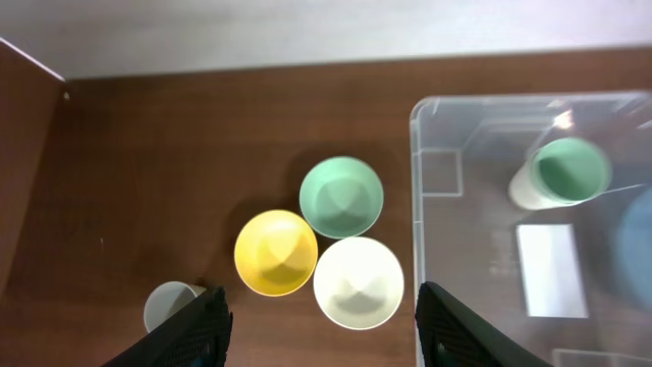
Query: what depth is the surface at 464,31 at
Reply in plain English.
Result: Judging by eye, the surface at 464,31 is 51 cm from the camera.
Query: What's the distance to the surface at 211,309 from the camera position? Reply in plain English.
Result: Measured from the camera, the surface at 211,309 is 8 cm away.
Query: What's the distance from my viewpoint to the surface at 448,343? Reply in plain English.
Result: Relative to the camera, the surface at 448,343 sits at a depth of 7 cm.
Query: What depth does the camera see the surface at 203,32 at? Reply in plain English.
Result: Relative to the camera, the surface at 203,32 sits at a depth of 53 cm.
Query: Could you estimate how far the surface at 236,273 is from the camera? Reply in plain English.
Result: Measured from the camera, the surface at 236,273 is 51 cm away.
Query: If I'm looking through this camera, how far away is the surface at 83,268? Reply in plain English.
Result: The distance between the camera and the surface at 83,268 comes out to 55 cm.
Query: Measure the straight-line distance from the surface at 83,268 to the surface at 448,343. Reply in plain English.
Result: Straight-line distance, the surface at 83,268 to the surface at 448,343: 65 cm.
